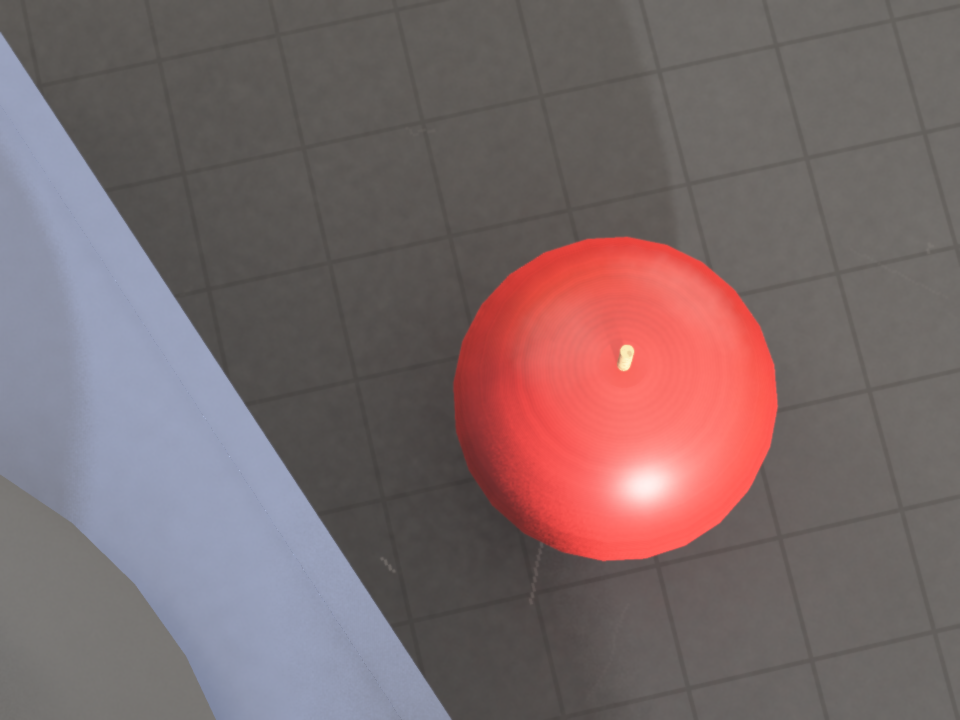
How far is the spot at (x=209, y=336) from me, looking through this camera?
Answer:
57.4 centimetres.
How far away from the viewer does the spot at (x=778, y=638) sit?
Answer:
56.1 centimetres.
Camera-to-spot at (x=804, y=54) range?
Answer:
59.0 centimetres.
Give me the depth of the spot at (x=458, y=195).
Answer:
58.2 centimetres.
how far between the spot at (x=75, y=39) and the spot at (x=778, y=638)
Answer:
19.4 centimetres.
what is distance of the spot at (x=253, y=399) to the camera
Answer:
57.1 centimetres.
depth of the spot at (x=473, y=632)
Answer:
56.1 centimetres.
